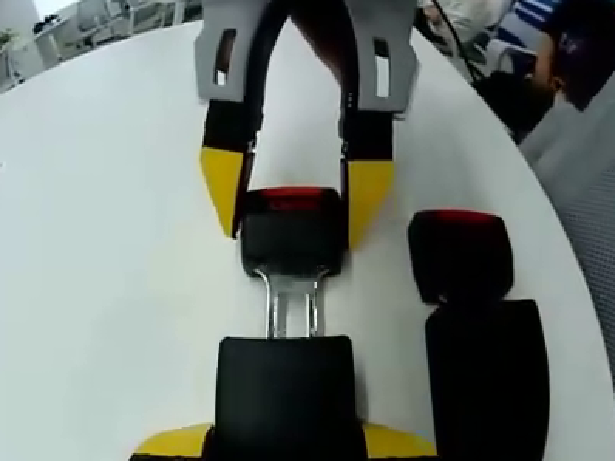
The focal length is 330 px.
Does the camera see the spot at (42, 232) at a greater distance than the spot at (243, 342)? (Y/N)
Y
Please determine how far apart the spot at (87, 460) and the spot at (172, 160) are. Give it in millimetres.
The distance is about 204 millimeters.
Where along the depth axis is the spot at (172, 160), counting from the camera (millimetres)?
Close to 226 millimeters.
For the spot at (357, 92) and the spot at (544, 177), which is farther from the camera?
The spot at (544, 177) sits farther back.
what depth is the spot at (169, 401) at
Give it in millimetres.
The spot at (169, 401) sits about 125 millimeters away.
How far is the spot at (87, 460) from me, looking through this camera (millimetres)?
Close to 101 millimeters.
